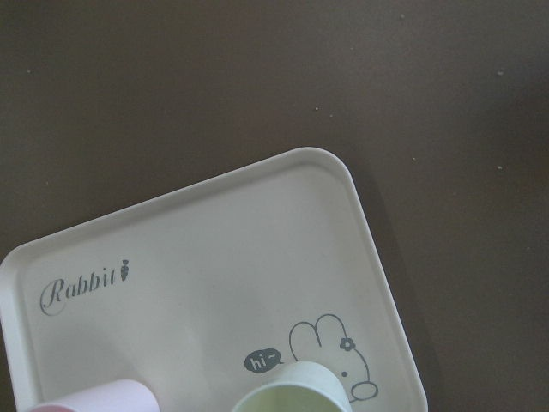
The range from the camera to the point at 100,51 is 35 centimeters.
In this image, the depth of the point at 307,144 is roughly 31 centimeters.
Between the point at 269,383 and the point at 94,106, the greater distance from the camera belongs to the point at 94,106.
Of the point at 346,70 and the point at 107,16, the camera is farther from the point at 107,16.
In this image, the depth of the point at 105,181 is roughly 34 centimeters.
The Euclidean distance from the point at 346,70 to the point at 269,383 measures 24 centimeters.
